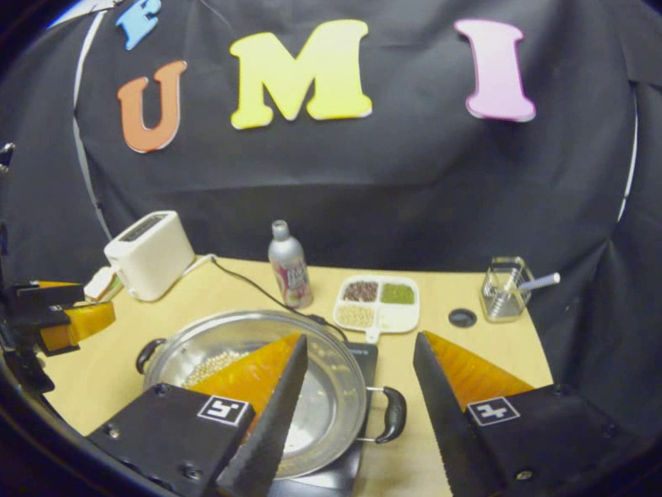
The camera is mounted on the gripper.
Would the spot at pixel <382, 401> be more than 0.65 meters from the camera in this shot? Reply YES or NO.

NO

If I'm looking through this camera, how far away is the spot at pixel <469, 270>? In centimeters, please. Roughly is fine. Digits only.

68

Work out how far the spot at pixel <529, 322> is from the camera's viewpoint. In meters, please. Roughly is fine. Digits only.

0.38

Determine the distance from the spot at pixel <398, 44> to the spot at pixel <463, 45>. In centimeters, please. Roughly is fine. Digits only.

15

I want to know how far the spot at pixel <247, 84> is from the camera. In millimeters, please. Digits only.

548

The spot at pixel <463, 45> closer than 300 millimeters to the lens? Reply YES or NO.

NO

